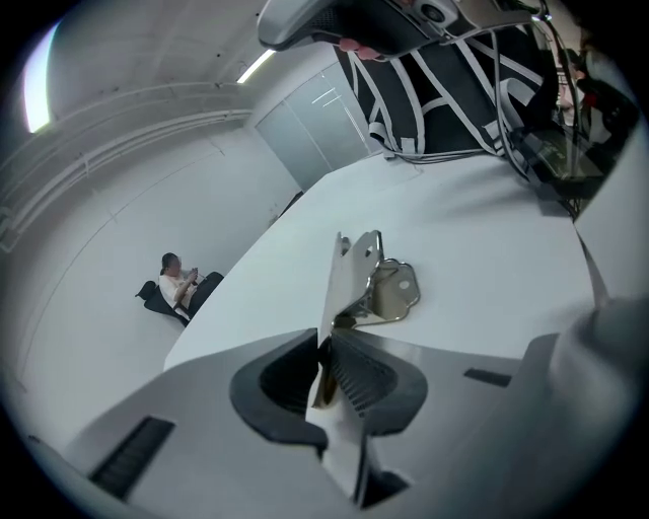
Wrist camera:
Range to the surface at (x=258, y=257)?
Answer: 14.6 inches.
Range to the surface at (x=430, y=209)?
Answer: 5.9 inches.
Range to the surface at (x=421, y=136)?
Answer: 7.6 inches.
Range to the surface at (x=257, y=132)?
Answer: 133.2 inches.
